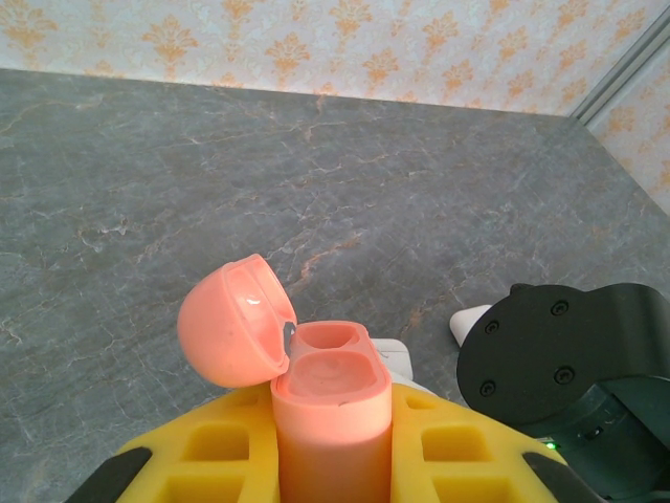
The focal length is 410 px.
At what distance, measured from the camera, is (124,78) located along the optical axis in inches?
18.99

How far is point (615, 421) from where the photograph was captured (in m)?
0.125

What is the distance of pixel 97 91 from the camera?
44.0 cm

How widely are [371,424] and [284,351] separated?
0.018 m

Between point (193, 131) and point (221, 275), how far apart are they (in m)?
0.426

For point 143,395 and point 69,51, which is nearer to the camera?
point 143,395

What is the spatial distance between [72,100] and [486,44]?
564 millimetres

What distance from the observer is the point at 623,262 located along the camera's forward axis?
553 millimetres

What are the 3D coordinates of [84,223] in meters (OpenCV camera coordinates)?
(-0.207, -0.024, 0.344)

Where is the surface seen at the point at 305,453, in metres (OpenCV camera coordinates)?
(-0.004, 0.032, 0.064)

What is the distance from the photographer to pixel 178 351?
0.307 meters

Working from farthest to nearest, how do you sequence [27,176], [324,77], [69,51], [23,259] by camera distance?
1. [324,77]
2. [69,51]
3. [27,176]
4. [23,259]

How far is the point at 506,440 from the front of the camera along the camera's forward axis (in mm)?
64

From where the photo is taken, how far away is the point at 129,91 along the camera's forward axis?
0.455 metres

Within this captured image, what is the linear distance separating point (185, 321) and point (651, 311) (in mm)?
133

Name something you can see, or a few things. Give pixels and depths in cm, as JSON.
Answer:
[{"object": "lid", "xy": [232, 320], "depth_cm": 6.3}]

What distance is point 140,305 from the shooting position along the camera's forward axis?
319 mm

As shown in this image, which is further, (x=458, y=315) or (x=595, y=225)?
(x=595, y=225)
